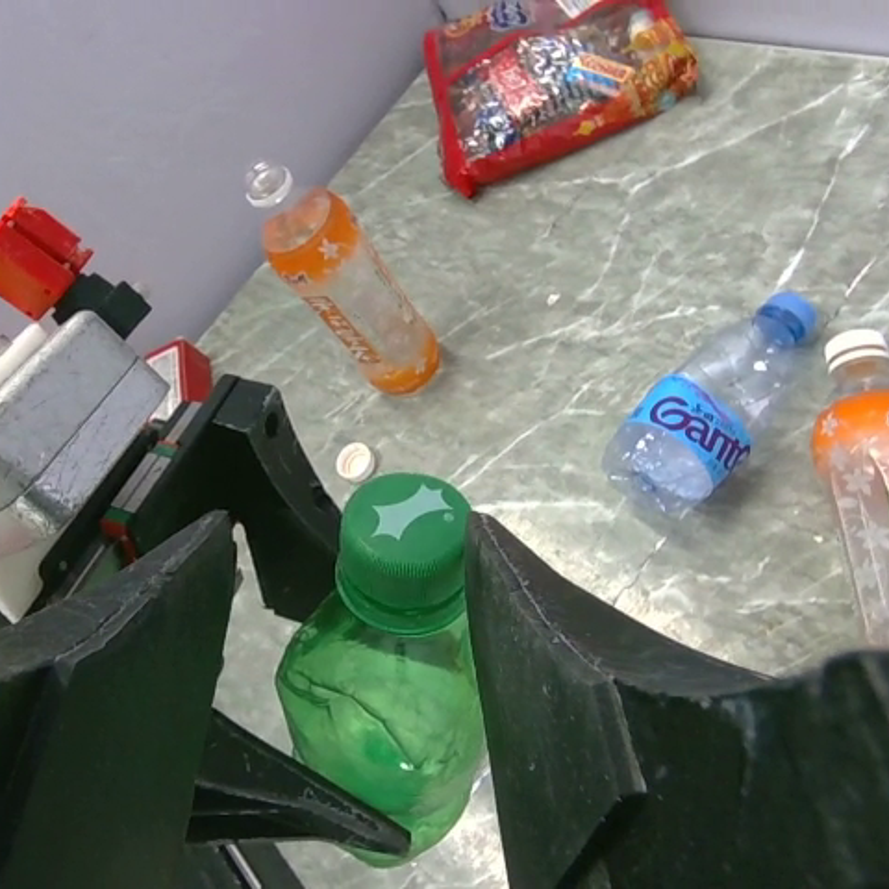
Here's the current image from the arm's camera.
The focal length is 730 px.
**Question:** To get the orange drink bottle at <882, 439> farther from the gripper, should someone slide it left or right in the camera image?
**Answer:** right

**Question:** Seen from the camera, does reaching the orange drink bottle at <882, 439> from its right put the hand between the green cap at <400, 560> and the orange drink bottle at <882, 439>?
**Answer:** no

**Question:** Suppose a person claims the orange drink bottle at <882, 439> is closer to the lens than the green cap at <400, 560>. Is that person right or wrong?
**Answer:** wrong

